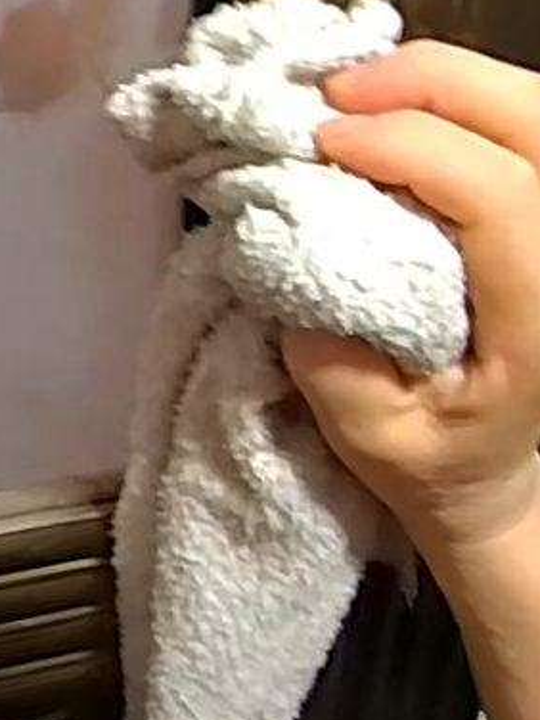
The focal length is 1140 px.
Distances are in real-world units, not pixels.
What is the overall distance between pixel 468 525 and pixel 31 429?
13.3 cm

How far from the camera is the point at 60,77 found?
0.941 ft

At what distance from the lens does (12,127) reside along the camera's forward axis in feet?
0.957

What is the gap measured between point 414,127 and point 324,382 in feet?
0.208

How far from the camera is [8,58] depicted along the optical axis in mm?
281

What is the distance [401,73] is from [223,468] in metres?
0.111

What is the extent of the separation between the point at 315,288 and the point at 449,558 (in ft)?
0.403

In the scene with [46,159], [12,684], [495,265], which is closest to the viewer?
[495,265]

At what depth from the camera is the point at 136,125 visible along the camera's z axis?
0.275m

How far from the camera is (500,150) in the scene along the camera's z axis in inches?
10.25

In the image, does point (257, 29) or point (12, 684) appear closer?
point (257, 29)

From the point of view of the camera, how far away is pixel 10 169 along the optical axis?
298mm

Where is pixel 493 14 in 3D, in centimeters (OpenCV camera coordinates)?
(5.9, -9.2, 30.4)

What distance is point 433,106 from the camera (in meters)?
0.267

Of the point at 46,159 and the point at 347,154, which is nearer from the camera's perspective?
the point at 347,154

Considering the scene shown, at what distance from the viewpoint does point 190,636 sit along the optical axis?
0.334 m

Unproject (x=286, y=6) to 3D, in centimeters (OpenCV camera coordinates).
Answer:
(0.4, -8.3, 26.9)

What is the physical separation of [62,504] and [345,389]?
0.387 ft

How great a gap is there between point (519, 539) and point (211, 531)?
8.9 cm

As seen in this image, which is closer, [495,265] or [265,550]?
[495,265]

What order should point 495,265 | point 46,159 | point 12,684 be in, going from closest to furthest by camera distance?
1. point 495,265
2. point 46,159
3. point 12,684

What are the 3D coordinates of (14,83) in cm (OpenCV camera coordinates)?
(-6.4, -6.9, 28.4)

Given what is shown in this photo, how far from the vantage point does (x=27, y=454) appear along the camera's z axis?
349mm
